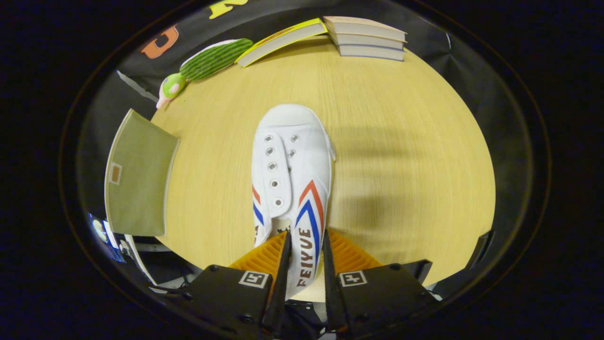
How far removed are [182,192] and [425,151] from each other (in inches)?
17.11

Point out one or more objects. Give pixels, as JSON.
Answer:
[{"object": "olive storage box", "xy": [137, 179]}]

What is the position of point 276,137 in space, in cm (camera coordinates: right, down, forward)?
(-3.3, -4.7, 16.1)

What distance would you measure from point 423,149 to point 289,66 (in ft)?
1.069

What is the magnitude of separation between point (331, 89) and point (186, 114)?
0.425 m

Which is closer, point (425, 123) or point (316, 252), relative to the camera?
point (316, 252)

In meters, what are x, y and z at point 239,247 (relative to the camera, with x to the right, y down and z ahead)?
(-0.099, 0.121, 0.190)

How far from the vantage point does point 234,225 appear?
20.0 cm

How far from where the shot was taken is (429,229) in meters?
0.136

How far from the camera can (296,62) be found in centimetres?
26.1

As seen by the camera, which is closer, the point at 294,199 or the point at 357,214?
the point at 294,199

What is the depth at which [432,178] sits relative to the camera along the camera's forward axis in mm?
149

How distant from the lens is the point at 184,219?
0.232m

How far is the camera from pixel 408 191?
0.156 m

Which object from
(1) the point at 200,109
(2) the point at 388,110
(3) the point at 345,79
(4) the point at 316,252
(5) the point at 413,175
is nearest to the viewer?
(4) the point at 316,252

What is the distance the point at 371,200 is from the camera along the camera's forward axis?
0.165m

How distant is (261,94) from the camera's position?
25.3 centimetres

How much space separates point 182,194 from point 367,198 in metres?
0.343
